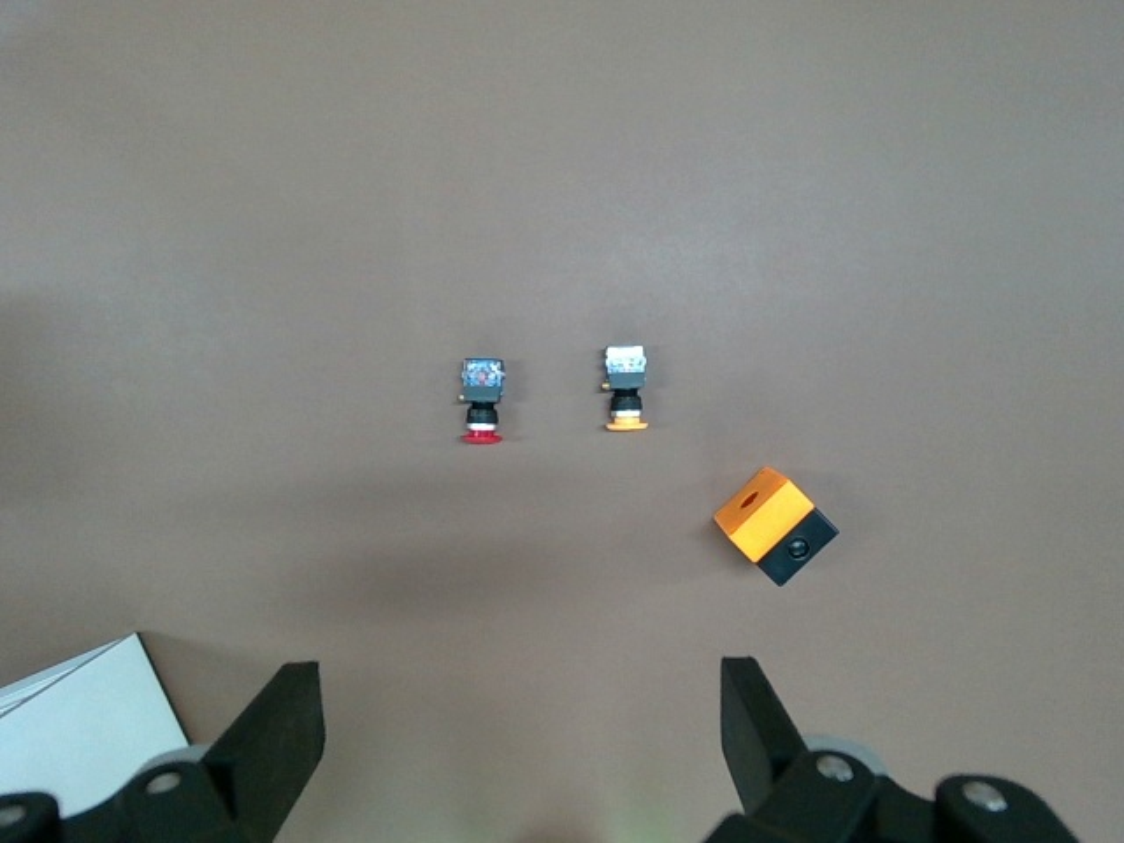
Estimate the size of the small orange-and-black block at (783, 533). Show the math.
Real size ≈ 8.6 cm
Endpoints: (741, 490), (808, 560)
Apparent size = √((808 - 741)² + (560 - 490)²) = 97 px
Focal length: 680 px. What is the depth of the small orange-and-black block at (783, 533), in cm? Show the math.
Depth = focal length · real size / apparent size = 680 · 8.6 / 97 = 60.3 cm
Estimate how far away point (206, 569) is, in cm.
67.3
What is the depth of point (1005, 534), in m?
0.657
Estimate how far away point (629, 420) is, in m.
0.620
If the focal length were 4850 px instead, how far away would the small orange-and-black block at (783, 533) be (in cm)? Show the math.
Depth = focal length · real size / apparent size = 4850 · 8.6 / 97 = 430.0 cm
